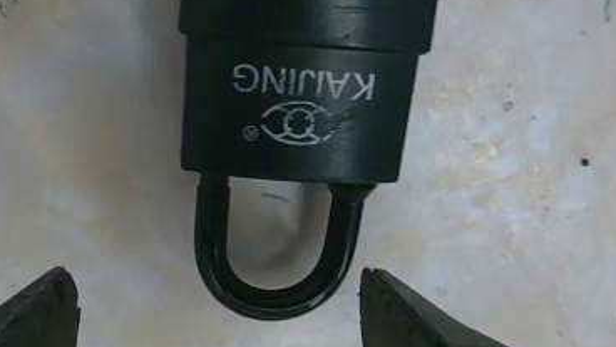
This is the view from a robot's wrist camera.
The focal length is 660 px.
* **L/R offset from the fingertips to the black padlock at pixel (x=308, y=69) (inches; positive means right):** 0.7
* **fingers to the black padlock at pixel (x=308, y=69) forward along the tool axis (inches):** 1.2
